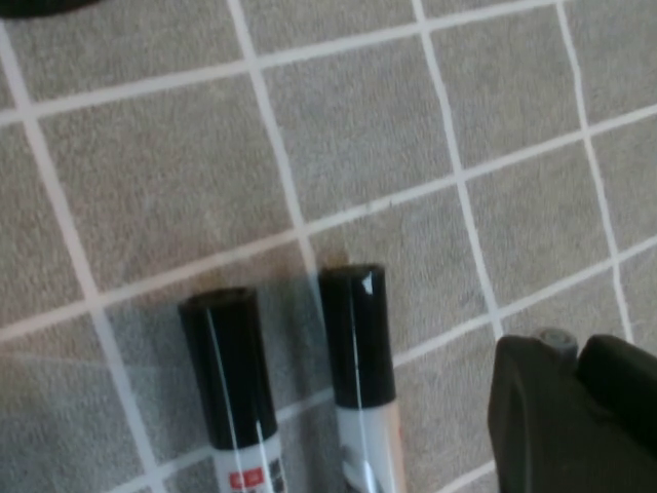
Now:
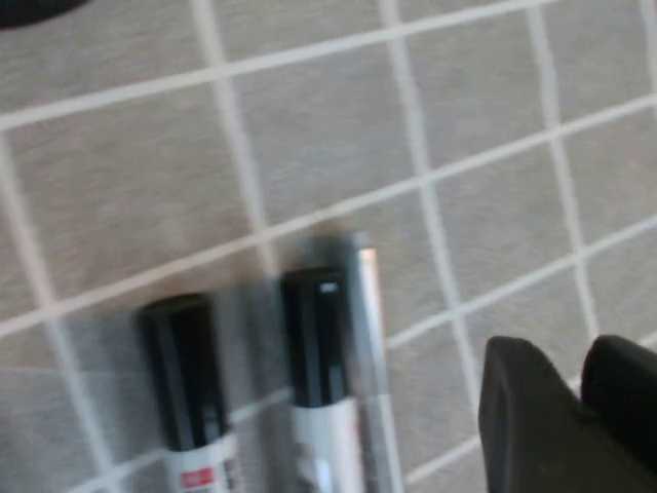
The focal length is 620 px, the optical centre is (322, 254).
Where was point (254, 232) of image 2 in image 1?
[292, 227]
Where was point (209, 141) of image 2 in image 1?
[248, 134]
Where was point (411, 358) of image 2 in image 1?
[451, 361]
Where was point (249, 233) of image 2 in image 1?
[288, 228]
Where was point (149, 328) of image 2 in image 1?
[192, 318]
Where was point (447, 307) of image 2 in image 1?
[484, 310]
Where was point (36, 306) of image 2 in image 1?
[80, 296]
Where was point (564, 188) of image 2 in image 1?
[597, 189]
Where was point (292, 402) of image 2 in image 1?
[334, 403]
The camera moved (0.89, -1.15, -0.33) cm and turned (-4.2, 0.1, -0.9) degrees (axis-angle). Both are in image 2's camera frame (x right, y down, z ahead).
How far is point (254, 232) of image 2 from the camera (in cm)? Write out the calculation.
Same point in image 1: (292, 227)
Lens distortion: small
Corrected for the turn = (292, 227) rotated by (4.2, -0.1, 0.9) degrees = (292, 181)
Parallax in y = 181 - 232 = -51 px
Pixels from centre = 181 - 254 = -73 px
Depth = (focal length × move down - pixels from centre × move ahead) / parallax = (620 × (-1.15) - (-73) × (-0.33)) / (-51) = (-713 - 24.09) / (-51) = -737.09 / (-51) = 14.5 cm
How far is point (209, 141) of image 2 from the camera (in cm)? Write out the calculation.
Same point in image 1: (248, 134)
Lens distortion: small
Corrected for the turn = (248, 134) rotated by (4.2, -0.1, 0.9) degrees = (248, 85)
Parallax in y = 85 - 141 = -56 px
Pixels from centre = 85 - 254 = -169 px
Depth = (focal length × move down - pixels from centre × move ahead) / parallax = (620 × (-1.15) - (-169) × (-0.33)) / (-56) = (-713 - 55.77) / (-56) = -768.77 / (-56) = 13.7 cm
